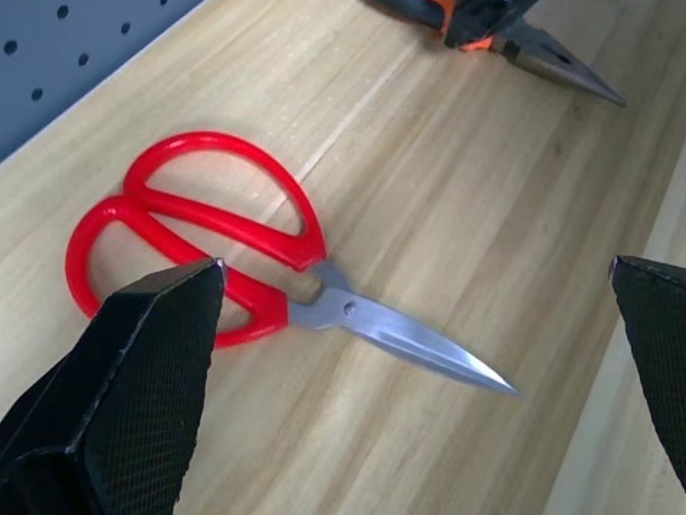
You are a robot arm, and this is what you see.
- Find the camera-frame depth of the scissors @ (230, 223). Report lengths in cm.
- 21.0 centimetres.
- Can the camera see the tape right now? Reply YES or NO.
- NO.
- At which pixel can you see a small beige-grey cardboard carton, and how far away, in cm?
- Not visible.
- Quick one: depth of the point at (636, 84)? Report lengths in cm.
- 27.1 centimetres.
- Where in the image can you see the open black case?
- Open black case not found.
